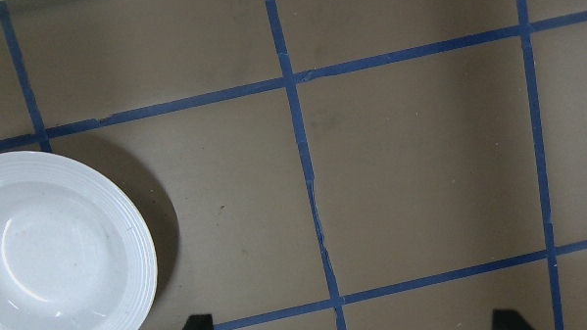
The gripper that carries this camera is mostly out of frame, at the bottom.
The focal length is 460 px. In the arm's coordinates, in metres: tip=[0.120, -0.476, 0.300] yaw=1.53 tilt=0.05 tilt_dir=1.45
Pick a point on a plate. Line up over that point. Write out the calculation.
Plate: at (79, 259)
Spot straight below the gripper: (312, 180)
Offset right in the image ≈ -0.236 m
Offset up in the image ≈ -0.073 m
Image right, in the arm's axes = (cos(yaw), sin(yaw)) = (cos(1.53), sin(1.53)) = (0.041, 0.999)
Image up, in the arm's axes = (-sin(yaw), cos(yaw)) = (-0.999, 0.041)
Move = offset right * image right + offset up * image up = -0.236 * (0.041, 0.999) + (-0.073) * (-0.999, 0.041) = (0.063, -0.239) m
Target = tip + move = (0.120, -0.476) + (0.063, -0.239) = (0.183, -0.715) m
Distance to move = sqrt(0.063^2 + (-0.239)^2) = 0.247 m
Lined up already (within 0.02 m)? 0.247 >= 0.02, so no
